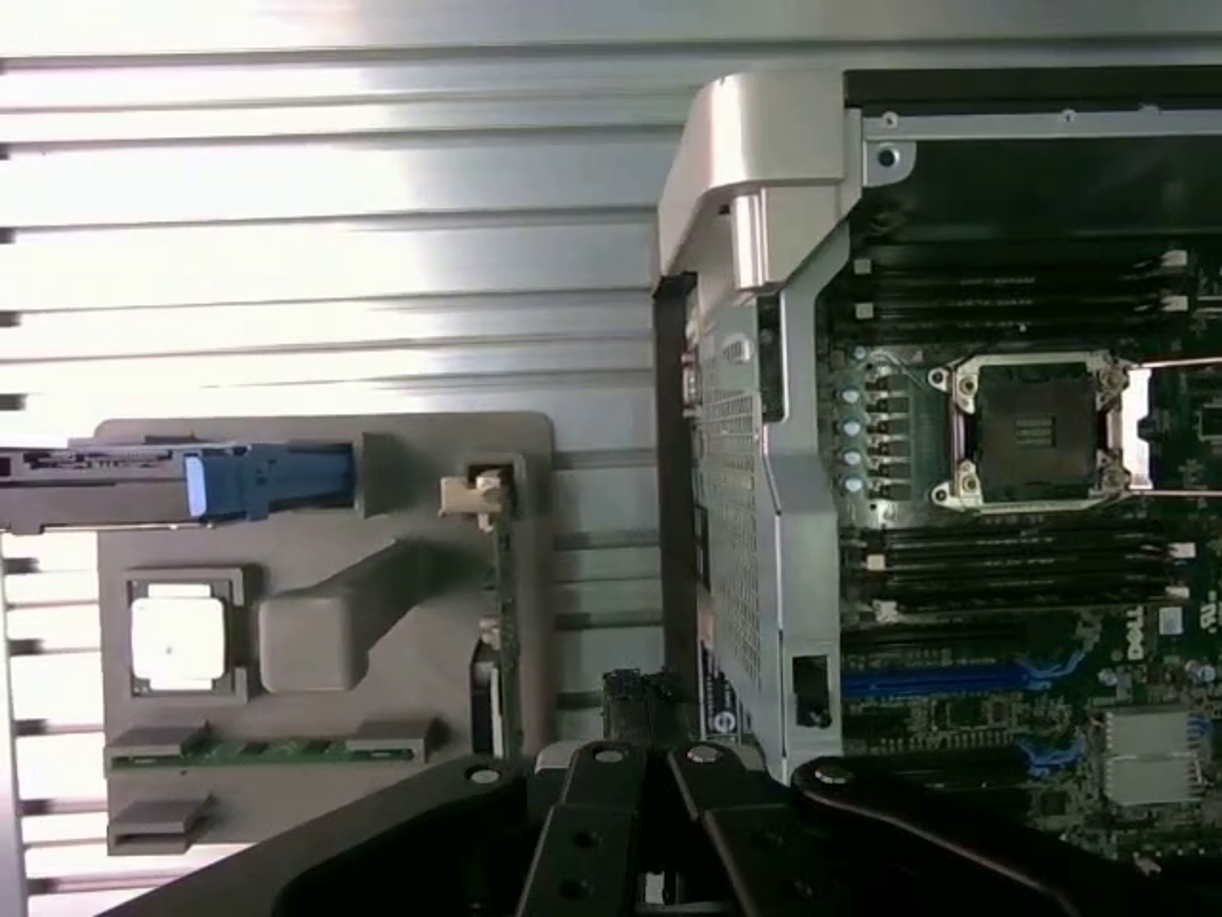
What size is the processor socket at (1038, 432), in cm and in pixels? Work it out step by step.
Real size ≈ 8.2 cm
Opposite edges: (952, 434), (1122, 431)
Apparent size = √((1122 − 952)² + (434 − 431)²) = 170 px
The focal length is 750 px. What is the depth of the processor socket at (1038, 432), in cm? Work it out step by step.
Distance = focal length × real size / apparent size = 750 × 8.2 / 170 = 36.2 cm
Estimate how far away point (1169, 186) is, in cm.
27.7
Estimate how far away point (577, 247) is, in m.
0.367
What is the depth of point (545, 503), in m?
0.367
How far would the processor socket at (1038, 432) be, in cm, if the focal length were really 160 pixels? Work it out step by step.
Distance = focal length × real size / apparent size = 160 × 8.2 / 170 = 7.7 cm
